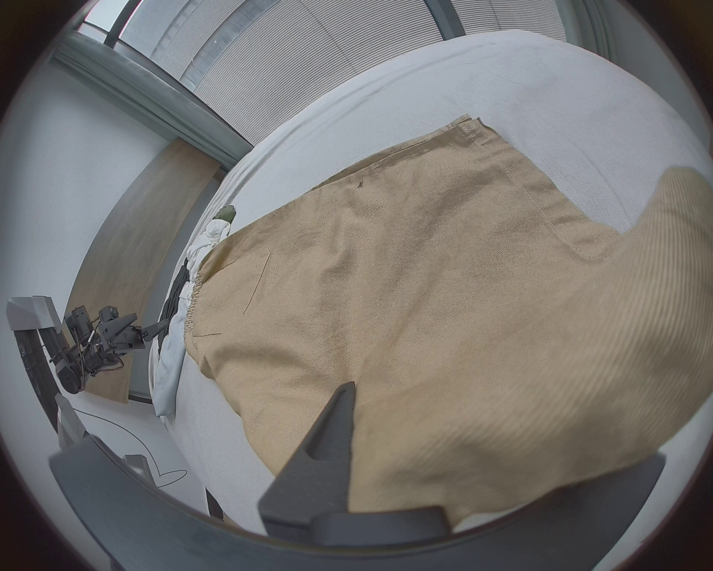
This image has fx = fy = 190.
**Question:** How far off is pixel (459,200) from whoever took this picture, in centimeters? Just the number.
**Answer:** 10.8

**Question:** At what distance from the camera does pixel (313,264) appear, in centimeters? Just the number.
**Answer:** 14.7

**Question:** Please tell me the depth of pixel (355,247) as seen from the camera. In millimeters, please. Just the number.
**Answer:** 138

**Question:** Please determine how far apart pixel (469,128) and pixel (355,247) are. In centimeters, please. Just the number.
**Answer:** 14.9

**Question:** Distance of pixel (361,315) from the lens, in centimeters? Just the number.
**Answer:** 11.5

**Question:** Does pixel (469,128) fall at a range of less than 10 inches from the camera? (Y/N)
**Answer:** Y

